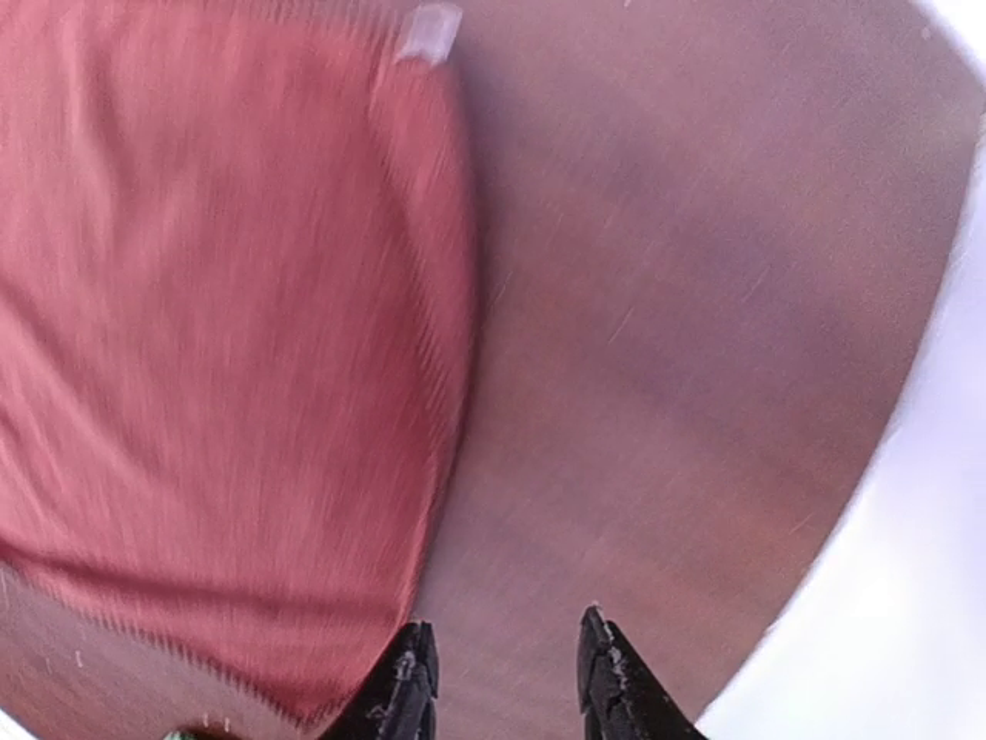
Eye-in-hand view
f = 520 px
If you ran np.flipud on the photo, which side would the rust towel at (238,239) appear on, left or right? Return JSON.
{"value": "left"}
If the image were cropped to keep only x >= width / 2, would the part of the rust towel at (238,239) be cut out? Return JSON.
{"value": "yes"}
